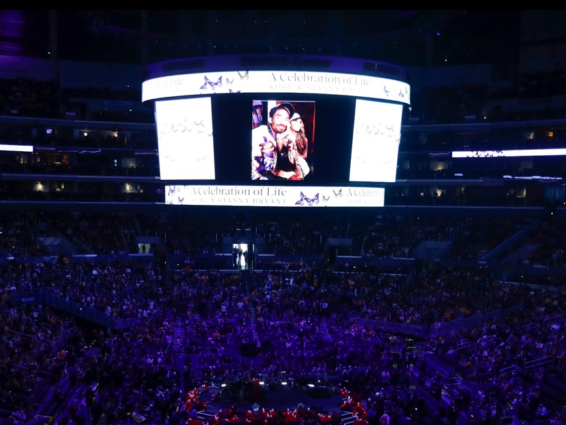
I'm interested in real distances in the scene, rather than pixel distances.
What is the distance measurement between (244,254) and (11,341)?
63.7ft

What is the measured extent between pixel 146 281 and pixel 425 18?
22892 mm

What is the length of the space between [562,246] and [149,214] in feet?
80.1

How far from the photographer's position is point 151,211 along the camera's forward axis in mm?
41966

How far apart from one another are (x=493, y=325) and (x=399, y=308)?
5018 mm

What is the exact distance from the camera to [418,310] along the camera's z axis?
1133 inches

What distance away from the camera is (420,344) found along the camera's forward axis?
26451 millimetres

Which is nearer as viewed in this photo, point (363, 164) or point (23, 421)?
point (23, 421)

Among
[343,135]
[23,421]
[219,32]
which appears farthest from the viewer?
[219,32]

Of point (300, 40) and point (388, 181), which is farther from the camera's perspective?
point (300, 40)

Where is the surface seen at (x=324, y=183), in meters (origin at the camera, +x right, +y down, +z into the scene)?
(1.86, -1.31, 28.99)

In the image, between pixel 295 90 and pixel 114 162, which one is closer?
pixel 295 90

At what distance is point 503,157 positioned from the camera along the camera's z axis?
40738mm

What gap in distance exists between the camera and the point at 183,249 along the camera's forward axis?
1494 inches

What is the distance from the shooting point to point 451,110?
140 feet

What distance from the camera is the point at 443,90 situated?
44.5 m

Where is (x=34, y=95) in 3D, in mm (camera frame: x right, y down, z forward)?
(-16637, -7839, 42160)

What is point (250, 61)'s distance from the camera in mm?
27309

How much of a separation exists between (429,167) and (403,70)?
52.5 feet

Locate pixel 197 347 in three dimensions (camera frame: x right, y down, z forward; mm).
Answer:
(-3260, 5129, 24390)

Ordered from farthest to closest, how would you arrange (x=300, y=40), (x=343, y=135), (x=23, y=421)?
(x=300, y=40)
(x=343, y=135)
(x=23, y=421)

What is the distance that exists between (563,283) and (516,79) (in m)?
18.1

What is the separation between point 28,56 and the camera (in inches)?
1717
